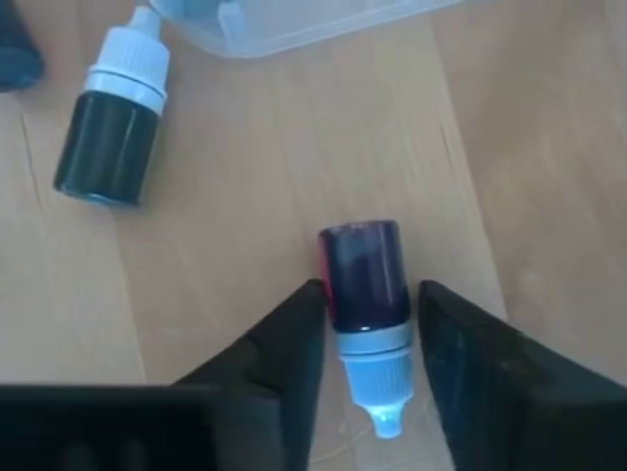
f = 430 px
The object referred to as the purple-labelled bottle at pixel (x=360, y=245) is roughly 5 centimetres long.
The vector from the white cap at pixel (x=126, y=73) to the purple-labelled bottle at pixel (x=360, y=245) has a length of 7 centimetres.
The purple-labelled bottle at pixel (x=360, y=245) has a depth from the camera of 10 centimetres.
